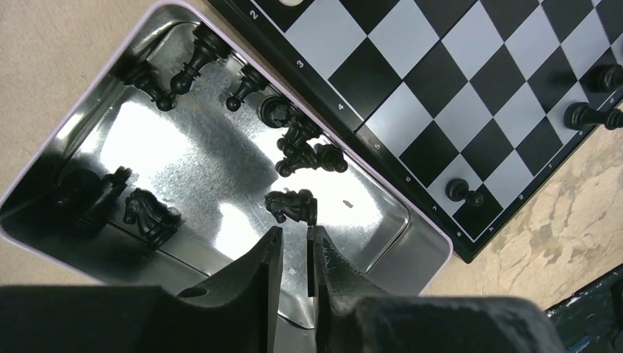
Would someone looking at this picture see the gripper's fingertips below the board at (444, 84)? Yes.
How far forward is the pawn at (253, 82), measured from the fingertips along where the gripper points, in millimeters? 62 mm.
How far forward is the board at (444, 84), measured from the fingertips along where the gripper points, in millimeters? 87 mm.
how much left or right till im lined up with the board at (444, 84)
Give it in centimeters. Right: 8.5 cm.
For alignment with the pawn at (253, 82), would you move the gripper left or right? Left.
